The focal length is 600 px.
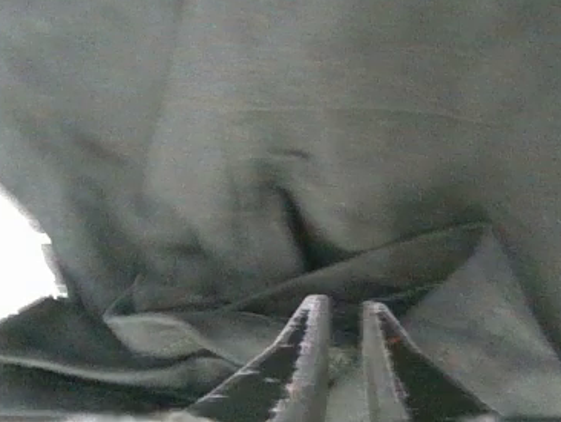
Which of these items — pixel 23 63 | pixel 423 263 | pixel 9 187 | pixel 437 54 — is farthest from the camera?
pixel 9 187

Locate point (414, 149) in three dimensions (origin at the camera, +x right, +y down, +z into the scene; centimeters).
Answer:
(3.6, -1.7, 16.0)

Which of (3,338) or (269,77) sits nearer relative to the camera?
(269,77)

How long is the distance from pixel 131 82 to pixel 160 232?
51mm

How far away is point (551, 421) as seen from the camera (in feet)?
0.107

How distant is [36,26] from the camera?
0.216m

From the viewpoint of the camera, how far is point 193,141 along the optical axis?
0.190 metres

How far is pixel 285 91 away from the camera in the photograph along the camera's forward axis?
0.548ft

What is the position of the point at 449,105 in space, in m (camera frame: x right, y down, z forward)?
(0.044, -0.027, 0.152)

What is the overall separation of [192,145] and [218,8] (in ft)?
0.138

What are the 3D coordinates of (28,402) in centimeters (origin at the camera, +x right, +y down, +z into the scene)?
(-8.8, 6.8, 21.9)

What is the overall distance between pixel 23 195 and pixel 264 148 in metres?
0.114

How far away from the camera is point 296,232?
7.38 inches

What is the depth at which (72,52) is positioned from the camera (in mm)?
211

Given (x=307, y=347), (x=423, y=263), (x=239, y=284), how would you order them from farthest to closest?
(x=239, y=284) → (x=423, y=263) → (x=307, y=347)

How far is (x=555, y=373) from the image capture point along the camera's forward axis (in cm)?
16.2

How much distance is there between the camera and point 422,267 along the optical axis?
0.559ft

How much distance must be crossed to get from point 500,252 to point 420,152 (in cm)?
3.5

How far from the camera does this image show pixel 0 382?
22.7cm

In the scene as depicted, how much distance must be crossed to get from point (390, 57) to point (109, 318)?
5.57 inches

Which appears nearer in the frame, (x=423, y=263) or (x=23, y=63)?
(x=423, y=263)

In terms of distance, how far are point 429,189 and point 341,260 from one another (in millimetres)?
36

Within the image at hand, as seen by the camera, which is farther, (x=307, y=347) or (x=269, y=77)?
(x=269, y=77)
